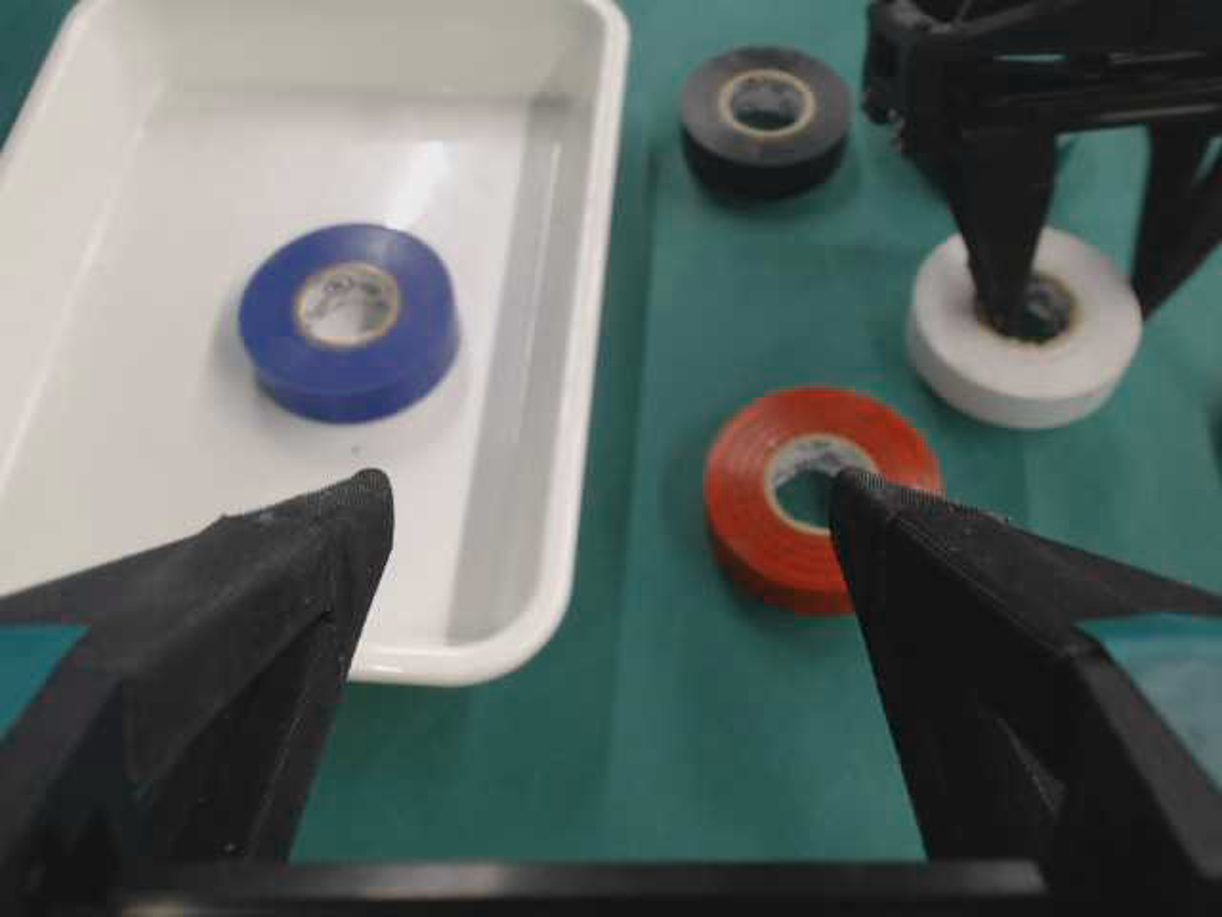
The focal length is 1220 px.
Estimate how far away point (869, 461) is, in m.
0.387
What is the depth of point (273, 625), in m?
0.125
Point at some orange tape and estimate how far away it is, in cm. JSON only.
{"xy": [795, 430], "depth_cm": 39.2}
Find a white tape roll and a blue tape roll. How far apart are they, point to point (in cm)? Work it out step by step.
White tape roll: at (1003, 381), depth ≈ 40.0 cm
Blue tape roll: at (350, 323), depth ≈ 43.4 cm
Offset across the image ≈ 22.3 cm
Depth offset = 43.4 - 40.0 = 3.4 cm
Straight-line distance = sqrt(offset across the image^2 + depth offset^2) = sqrt(22.3^2 + 3.4^2) = 22.6 cm
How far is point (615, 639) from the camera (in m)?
0.376
